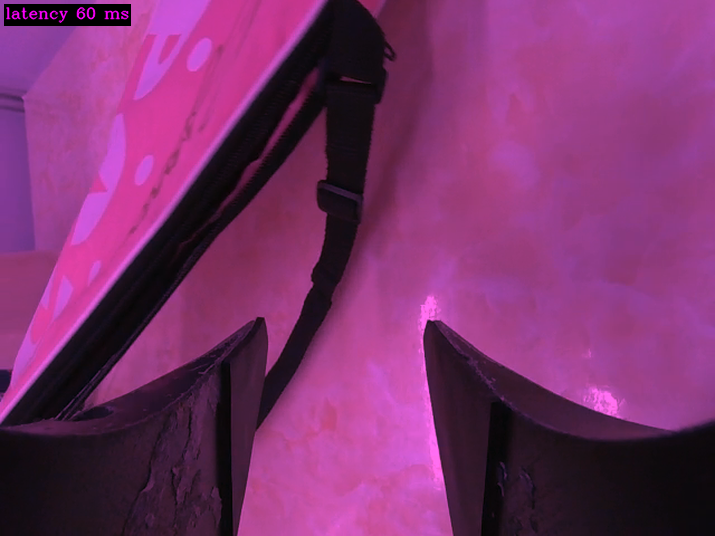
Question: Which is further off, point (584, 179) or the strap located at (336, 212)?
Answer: the strap located at (336, 212)

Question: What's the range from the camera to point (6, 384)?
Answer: 441 mm

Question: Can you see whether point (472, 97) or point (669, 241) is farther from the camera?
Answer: point (472, 97)

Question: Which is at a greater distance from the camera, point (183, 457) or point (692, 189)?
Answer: point (692, 189)

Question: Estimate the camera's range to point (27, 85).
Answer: 695 mm

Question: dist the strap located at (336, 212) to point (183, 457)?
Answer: 151 mm

